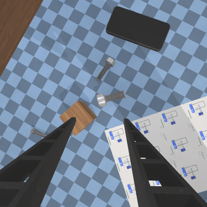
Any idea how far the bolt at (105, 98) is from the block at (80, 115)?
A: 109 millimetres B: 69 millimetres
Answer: B
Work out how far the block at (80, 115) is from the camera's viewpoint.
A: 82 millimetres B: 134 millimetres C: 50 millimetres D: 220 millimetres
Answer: D
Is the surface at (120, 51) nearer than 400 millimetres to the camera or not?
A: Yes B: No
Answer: A
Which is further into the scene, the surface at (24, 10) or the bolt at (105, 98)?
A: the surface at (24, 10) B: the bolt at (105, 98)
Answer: A
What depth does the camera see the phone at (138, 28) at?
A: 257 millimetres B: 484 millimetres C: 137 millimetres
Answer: A
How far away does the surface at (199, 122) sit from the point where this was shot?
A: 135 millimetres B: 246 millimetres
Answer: B
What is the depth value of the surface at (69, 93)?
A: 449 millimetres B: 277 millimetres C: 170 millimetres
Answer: B
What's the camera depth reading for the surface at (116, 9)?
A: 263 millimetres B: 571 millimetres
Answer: A
